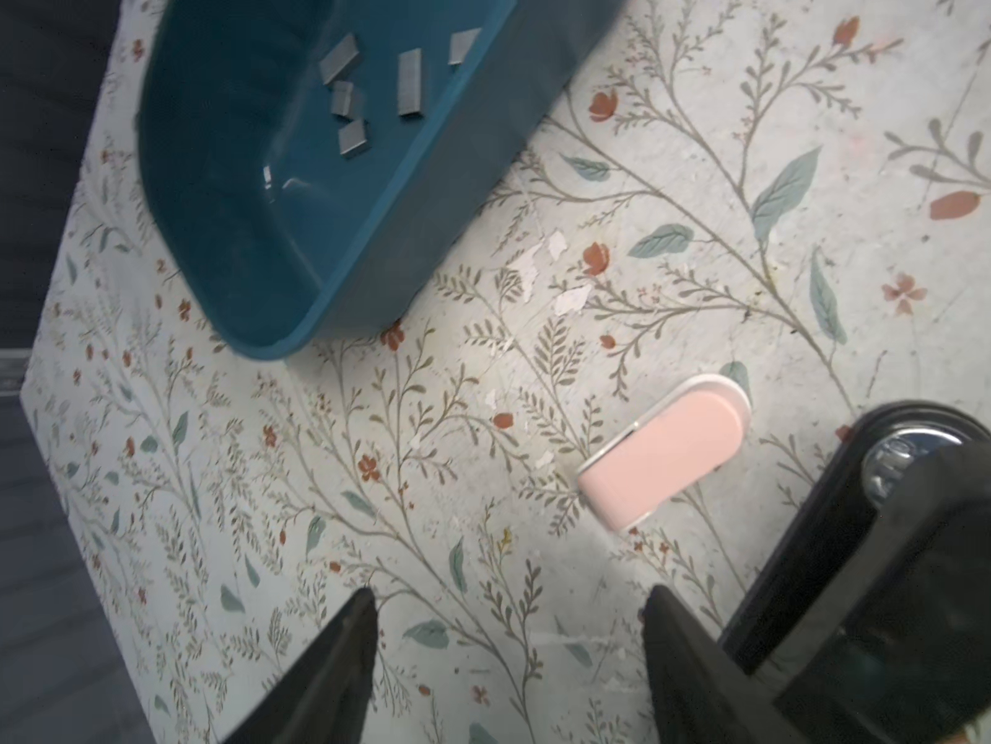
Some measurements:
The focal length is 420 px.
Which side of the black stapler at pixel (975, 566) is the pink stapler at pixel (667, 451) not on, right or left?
Right.
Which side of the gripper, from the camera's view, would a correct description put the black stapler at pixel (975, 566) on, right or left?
Right.
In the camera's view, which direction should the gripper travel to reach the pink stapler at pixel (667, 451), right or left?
Right.
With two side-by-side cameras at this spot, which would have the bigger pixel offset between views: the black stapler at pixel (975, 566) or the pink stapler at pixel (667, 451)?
The black stapler.
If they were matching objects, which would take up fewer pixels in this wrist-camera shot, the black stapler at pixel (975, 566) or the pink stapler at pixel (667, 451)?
The pink stapler.
